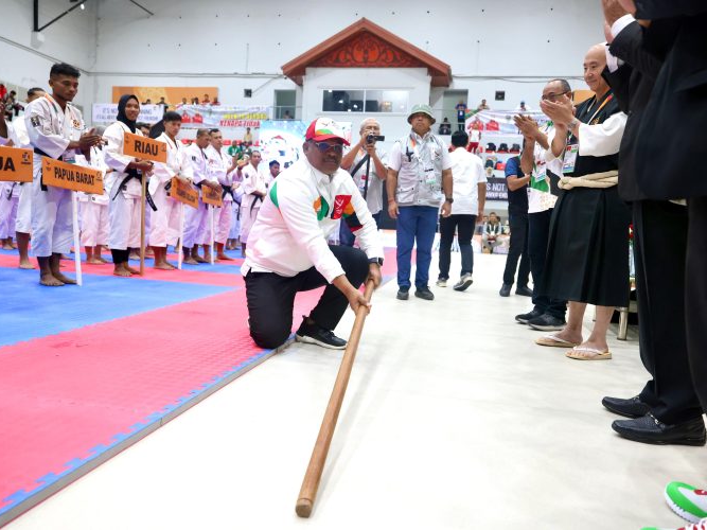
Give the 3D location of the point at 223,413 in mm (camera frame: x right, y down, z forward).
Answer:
(-427, 487, 1780)

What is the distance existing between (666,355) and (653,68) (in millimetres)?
797

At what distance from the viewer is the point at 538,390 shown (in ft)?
7.21

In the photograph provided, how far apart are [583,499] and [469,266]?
14.2 feet

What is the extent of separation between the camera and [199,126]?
59.6ft

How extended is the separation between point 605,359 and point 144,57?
2057 centimetres

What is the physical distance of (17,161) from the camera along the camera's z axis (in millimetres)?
3315

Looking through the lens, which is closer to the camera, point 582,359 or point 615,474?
point 615,474

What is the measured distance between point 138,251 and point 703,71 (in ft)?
21.5

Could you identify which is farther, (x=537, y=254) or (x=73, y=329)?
(x=537, y=254)

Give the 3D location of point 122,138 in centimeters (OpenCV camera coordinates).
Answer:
(-204, -112, 482)

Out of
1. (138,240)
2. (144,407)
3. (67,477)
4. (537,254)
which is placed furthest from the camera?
(138,240)

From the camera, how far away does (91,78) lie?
1996cm

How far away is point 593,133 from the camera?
7.40ft

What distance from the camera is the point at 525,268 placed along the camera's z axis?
528cm

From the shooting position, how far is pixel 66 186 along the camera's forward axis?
396 cm

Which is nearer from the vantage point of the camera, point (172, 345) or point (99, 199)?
point (172, 345)

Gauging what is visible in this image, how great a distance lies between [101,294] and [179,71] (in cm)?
1744

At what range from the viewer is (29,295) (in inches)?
144

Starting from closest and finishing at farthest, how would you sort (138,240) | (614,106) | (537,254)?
(614,106)
(537,254)
(138,240)

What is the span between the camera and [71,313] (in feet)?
10.4

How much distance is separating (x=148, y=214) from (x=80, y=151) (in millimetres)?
1599

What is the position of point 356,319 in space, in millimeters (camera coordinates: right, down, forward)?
(12, 200, 1991)
